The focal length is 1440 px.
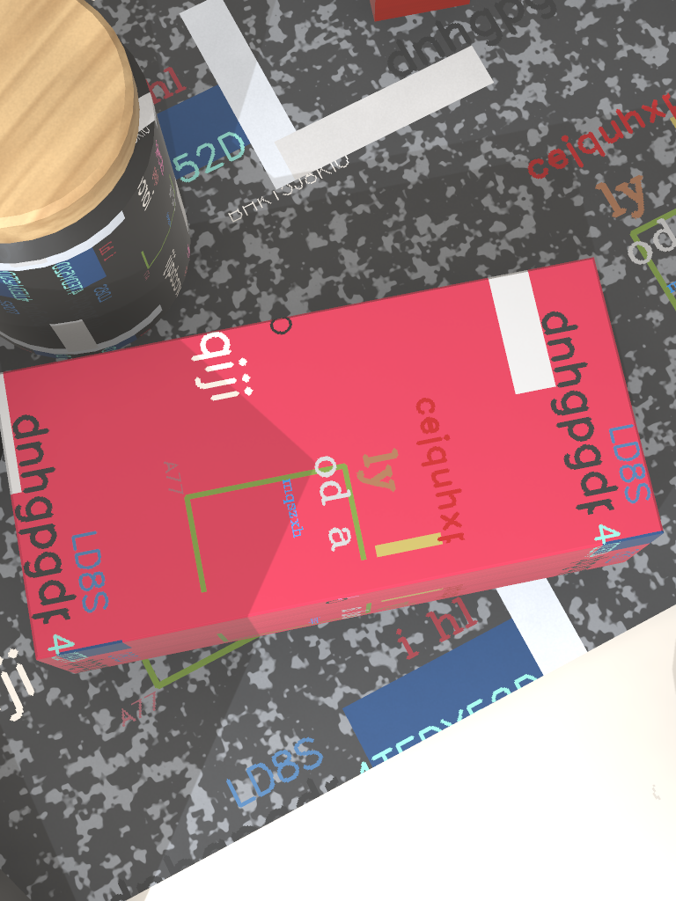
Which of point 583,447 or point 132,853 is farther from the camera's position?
point 132,853

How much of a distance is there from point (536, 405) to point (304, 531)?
7.7cm

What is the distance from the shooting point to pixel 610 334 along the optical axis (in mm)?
426

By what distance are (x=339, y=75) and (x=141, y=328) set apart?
4.67 inches

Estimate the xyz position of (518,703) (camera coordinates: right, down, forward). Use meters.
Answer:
(0.059, 0.082, 0.466)

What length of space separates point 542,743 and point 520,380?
12.3 cm

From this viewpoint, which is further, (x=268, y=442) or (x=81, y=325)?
(x=81, y=325)

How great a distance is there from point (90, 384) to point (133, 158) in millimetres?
69

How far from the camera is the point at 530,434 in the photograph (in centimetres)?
41.9

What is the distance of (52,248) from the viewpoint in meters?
0.39

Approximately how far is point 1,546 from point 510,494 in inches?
6.83

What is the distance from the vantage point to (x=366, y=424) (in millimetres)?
420

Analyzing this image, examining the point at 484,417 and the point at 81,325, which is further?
the point at 81,325

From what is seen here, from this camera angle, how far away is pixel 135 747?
46.1 cm

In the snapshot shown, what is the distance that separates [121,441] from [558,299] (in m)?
0.14

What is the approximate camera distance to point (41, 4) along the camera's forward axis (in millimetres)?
386

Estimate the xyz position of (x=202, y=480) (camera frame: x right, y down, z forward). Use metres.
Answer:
(-0.039, 0.009, 0.417)

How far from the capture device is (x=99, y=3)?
51.8 centimetres

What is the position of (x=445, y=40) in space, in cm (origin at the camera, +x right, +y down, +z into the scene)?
(3.9, -14.7, 51.4)

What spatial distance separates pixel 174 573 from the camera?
411 millimetres

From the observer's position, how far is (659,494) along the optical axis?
0.48m
